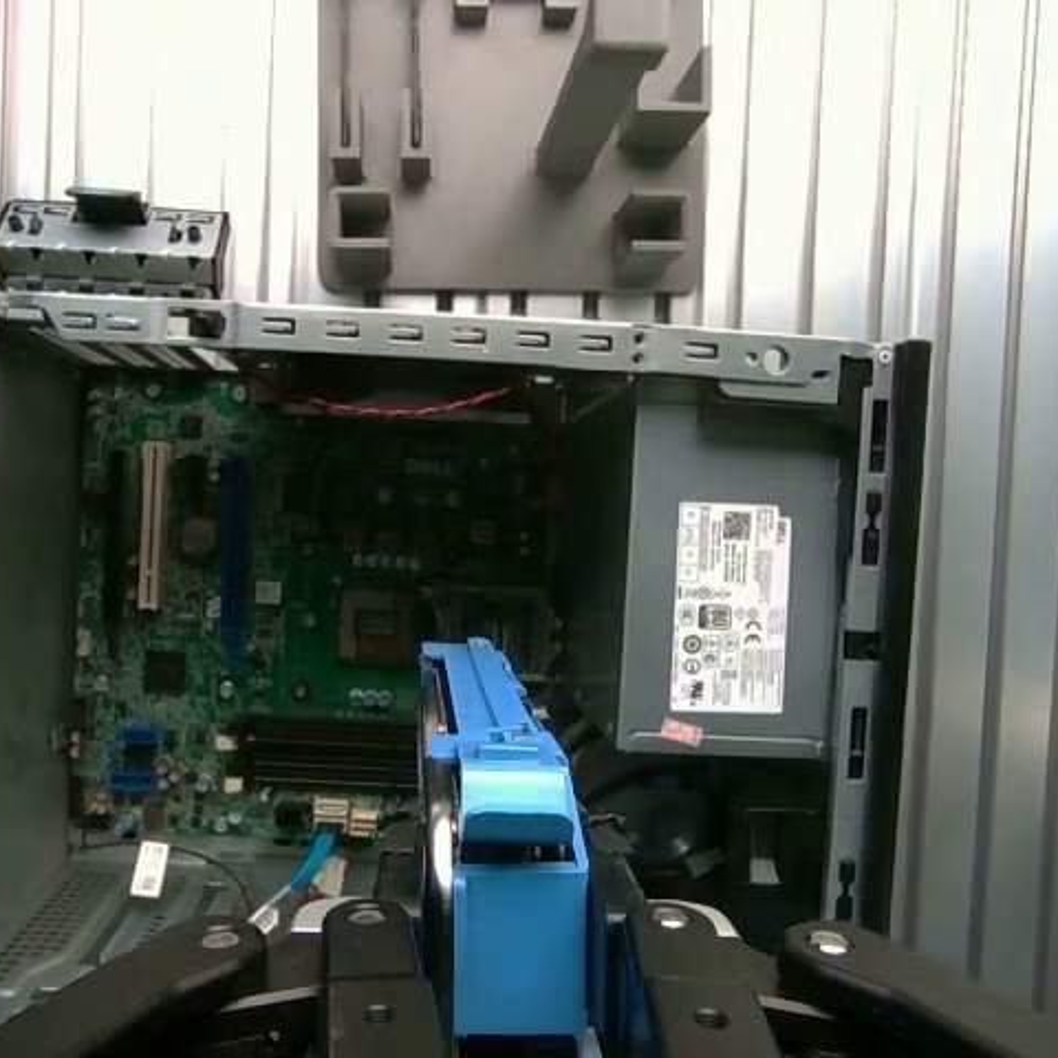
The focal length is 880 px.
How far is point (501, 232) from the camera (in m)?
0.468
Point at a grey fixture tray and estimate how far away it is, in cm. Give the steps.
Position in the image: (512, 142)
Edges: (322, 146), (702, 146)
Apparent size = 702 - 322 = 380 px
Physical size ≈ 20.5 cm
Distance = focal length × physical size / apparent size = 880 × 20.5 / 380 = 47.5 cm
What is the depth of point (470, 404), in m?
0.306
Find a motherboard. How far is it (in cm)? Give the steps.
Position in the image: (278, 549)
Edges: (78, 596), (553, 628)
Apparent size = √((553 - 78)² + (628 - 596)²) = 476 px
Physical size ≈ 24.7 cm
Distance = focal length × physical size / apparent size = 880 × 24.7 / 476 = 45.7 cm
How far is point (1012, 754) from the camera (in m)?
0.490
